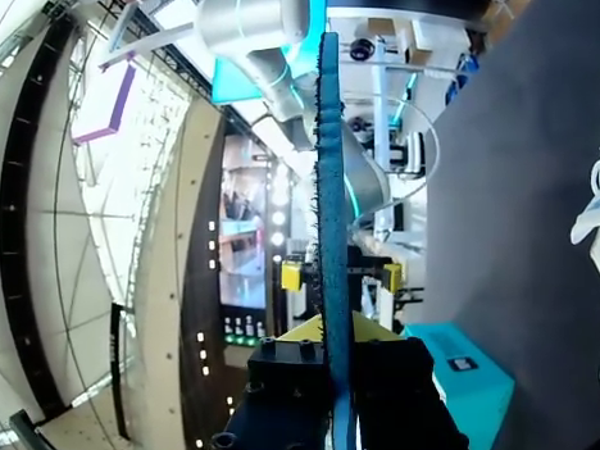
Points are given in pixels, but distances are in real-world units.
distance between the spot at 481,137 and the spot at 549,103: 0.25 meters
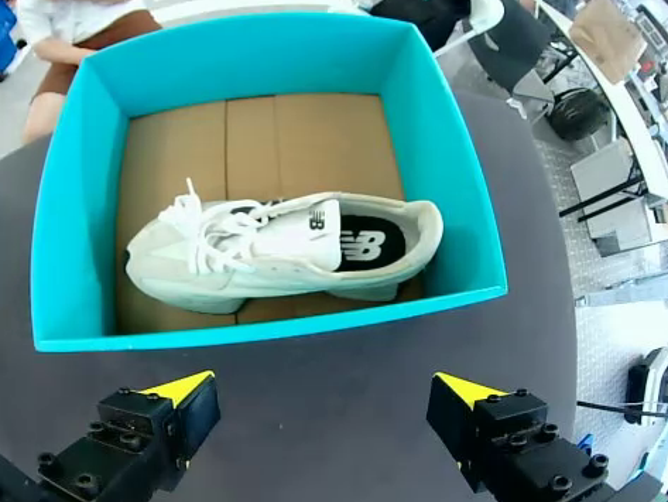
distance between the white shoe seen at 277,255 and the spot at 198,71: 0.25 meters
